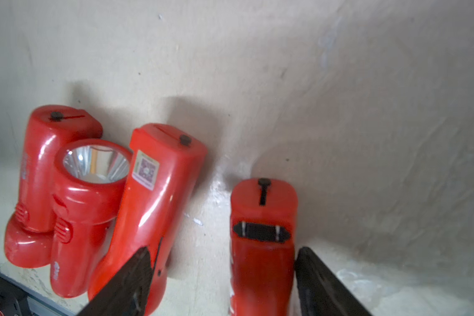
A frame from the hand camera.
Which way should I jog the tool to line it up with the red flashlight near (263,198), left or right? Tell me briefly.
=> right
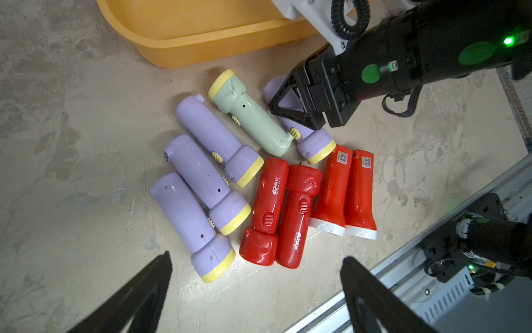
Which way should I jog the tool to line it up with the lilac flashlight near (242,162), left or right? Tell me briefly.
=> left
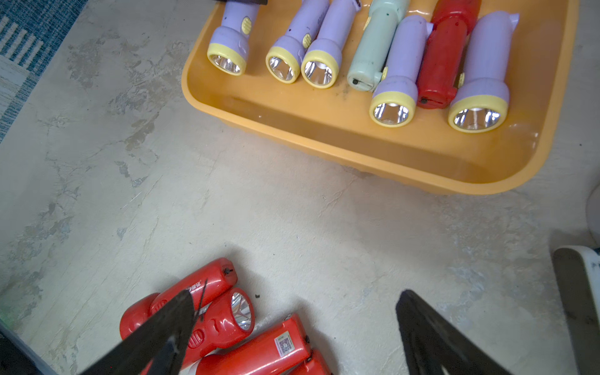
Which way should I jog the tool to line it up with the yellow tray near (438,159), left or right? Tell me briefly.
=> right
